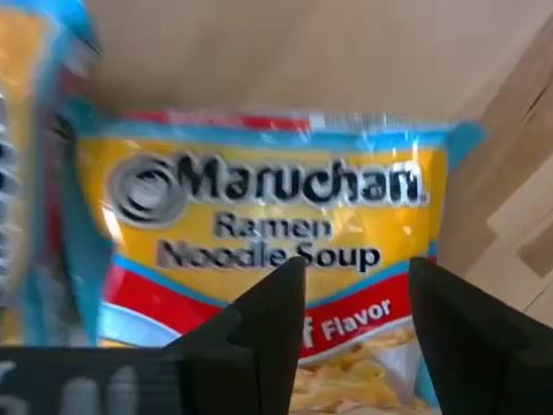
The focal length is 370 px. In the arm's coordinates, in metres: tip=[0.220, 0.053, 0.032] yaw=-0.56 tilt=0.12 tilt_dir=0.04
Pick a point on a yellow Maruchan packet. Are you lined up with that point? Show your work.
Yellow Maruchan packet: at (225, 194)
Where the gripper would land: (356, 260)
Error right in the picture ~ -0.041 m
Error up in the picture ~ 0.022 m
Picture right, in the arm's axes = (cos(yaw), sin(yaw)) = (cos(-0.56), sin(-0.56)) = (0.847, -0.531)
Picture up, in the arm's axes = (-sin(yaw), cos(yaw)) = (0.531, 0.847)
Move = error right * picture right + error up * picture up = -0.041 * (0.847, -0.531) + 0.022 * (0.531, 0.847) = (-0.023, 0.040) m
Target = tip + move = (0.220, 0.053) + (-0.023, 0.040) = (0.197, 0.093) m
Length of the move = sqrt((-0.023)**2 + 0.040**2) = 0.046 m
Lined up (within 0.02 m)? 0.046 >= 0.02, so no
